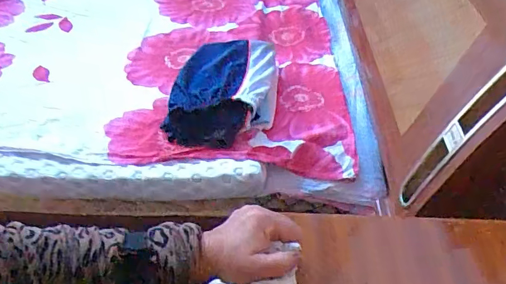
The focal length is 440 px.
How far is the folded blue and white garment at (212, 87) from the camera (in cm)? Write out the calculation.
Opposite edges: (169, 96), (276, 96)
Physical span ≈ 23.0 cm
Apparent span = 276 - 169 = 107 px
Distance = focal length × physical span / apparent span = 440 × 23.0 / 107 = 94.6 cm
